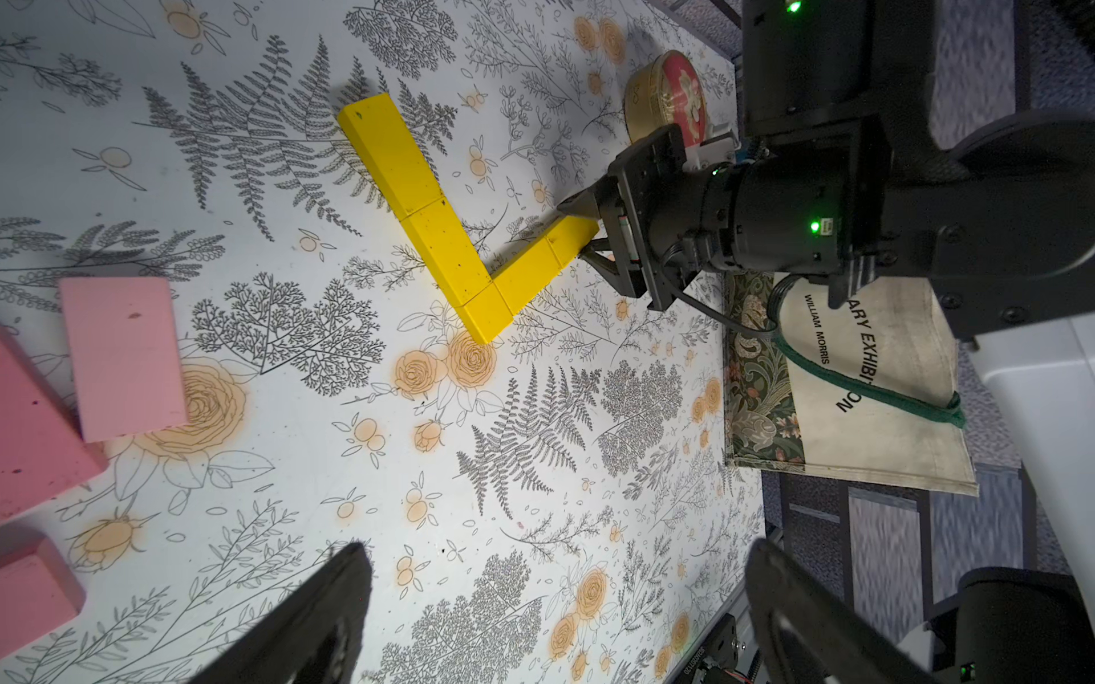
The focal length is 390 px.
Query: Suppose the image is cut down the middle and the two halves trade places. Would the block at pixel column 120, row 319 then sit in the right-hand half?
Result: Yes.
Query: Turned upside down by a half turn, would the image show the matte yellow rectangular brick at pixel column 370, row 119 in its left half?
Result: No.
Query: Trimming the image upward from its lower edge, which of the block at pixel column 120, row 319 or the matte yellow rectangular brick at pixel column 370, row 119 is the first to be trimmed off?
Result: The block.
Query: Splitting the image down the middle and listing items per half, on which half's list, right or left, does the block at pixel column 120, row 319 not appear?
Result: Right.
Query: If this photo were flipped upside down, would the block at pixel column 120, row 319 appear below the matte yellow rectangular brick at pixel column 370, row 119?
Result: No.
